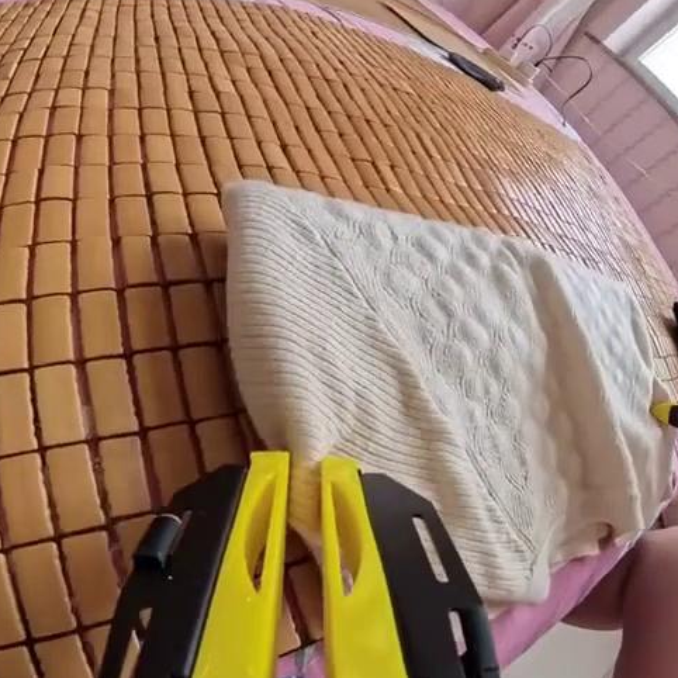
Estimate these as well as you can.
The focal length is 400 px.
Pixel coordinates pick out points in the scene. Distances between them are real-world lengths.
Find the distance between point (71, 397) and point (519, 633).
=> Straight line: 40.1 cm.
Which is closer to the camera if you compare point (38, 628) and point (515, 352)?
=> The nearer one is point (38, 628).
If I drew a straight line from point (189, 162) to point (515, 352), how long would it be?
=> Close to 35.3 cm.
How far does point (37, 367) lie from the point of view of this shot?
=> Approximately 20.9 cm.
